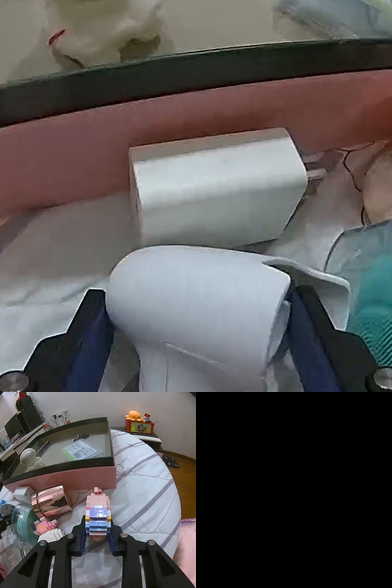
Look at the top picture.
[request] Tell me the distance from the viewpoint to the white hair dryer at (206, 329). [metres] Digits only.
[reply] 0.097
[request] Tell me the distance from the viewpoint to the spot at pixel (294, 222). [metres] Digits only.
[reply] 0.152
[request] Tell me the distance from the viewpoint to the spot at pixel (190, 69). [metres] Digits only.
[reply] 0.109
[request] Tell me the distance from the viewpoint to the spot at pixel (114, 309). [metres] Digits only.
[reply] 0.109
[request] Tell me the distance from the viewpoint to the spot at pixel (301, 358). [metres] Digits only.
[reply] 0.098
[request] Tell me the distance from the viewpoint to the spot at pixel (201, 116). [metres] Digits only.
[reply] 0.123
